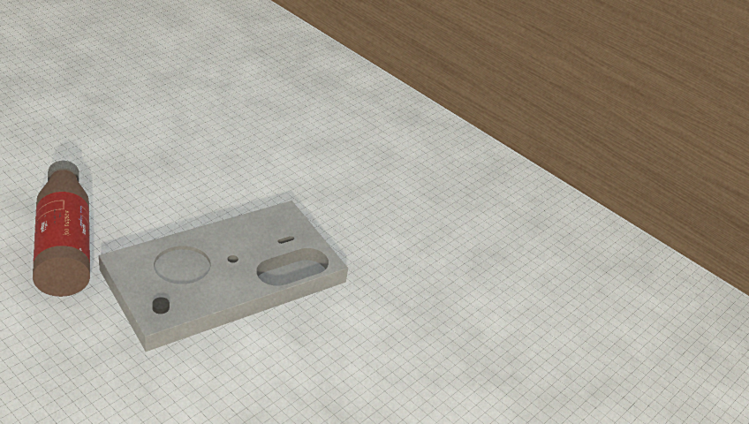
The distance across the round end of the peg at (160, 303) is 15 mm.
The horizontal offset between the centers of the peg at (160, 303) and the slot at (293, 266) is 133 mm.
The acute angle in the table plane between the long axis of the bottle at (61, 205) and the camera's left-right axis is 76°.
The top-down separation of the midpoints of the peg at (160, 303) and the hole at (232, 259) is 91 mm.
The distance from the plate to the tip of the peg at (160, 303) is 6 mm.
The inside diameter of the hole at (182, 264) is 52 mm.
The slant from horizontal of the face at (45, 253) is 30°.
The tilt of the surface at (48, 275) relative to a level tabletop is 90°.
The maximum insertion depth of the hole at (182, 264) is 5 mm.
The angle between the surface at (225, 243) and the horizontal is 0°.
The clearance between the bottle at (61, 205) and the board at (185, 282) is 8 mm.
